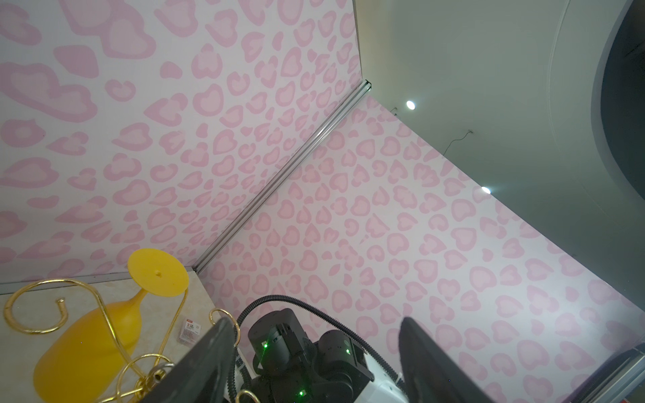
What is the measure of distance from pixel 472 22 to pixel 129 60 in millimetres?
1949

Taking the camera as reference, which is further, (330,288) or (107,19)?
(330,288)

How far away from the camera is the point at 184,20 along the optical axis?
1.256 feet

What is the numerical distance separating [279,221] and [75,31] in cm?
67.1

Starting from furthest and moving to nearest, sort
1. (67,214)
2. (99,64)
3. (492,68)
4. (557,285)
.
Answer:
1. (492,68)
2. (557,285)
3. (67,214)
4. (99,64)

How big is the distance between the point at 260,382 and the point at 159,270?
214 millimetres

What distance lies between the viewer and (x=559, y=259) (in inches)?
25.35

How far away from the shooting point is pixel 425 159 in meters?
0.79

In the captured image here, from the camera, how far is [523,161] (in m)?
1.98

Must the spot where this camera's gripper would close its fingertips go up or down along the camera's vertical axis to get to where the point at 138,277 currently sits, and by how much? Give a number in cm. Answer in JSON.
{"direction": "down", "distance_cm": 3.0}

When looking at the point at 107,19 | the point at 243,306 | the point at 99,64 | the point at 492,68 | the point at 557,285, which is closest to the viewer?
the point at 107,19

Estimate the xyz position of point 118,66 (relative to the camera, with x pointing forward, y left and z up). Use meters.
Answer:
(0.361, 0.313, 0.202)

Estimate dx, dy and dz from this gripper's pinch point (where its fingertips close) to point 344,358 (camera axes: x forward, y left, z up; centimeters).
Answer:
(22.2, -4.3, -15.5)

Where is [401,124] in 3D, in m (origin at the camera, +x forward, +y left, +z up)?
(0.824, -0.322, 0.265)

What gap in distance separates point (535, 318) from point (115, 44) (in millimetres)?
1107

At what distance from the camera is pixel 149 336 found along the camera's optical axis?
0.57 m

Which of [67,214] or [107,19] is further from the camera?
[67,214]

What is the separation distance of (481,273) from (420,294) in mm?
189

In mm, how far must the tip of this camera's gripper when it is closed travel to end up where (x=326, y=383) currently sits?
271

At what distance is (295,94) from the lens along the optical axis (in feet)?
2.21

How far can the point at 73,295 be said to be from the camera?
0.51 meters

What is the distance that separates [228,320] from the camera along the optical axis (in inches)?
3.54

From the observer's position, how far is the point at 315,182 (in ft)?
2.85

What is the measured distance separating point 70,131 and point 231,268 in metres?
0.64

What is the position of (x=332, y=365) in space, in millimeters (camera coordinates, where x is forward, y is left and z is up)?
(312, -26, -212)

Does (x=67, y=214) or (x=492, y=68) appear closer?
(x=67, y=214)

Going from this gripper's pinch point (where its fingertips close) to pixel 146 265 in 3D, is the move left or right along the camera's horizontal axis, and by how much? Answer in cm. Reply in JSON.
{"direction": "left", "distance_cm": 20.5}
